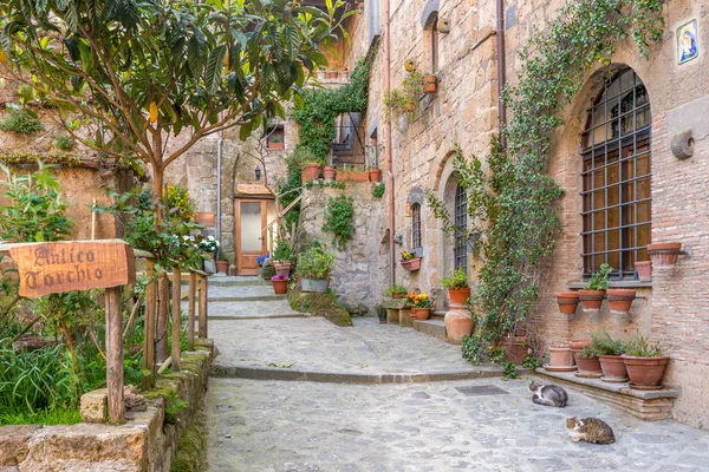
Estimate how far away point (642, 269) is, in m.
4.830
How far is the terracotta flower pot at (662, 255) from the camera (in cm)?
438.9
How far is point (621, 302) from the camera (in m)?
4.918
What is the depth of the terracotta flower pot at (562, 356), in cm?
564.1
